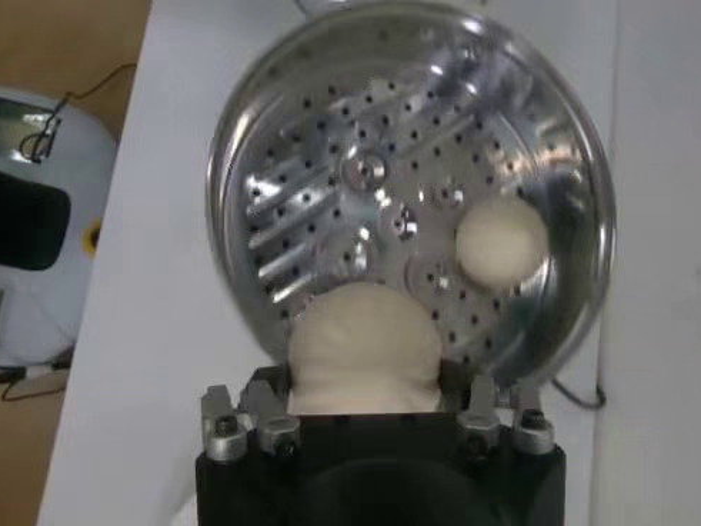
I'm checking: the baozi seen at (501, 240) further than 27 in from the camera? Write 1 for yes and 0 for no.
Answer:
0
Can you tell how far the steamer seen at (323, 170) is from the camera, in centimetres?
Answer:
39.2 cm.
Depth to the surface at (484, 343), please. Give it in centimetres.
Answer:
39.9 cm.
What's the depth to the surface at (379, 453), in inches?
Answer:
5.8 in.
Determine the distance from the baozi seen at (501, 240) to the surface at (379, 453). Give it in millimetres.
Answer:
261 mm.
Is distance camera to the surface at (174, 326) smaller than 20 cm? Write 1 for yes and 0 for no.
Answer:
0
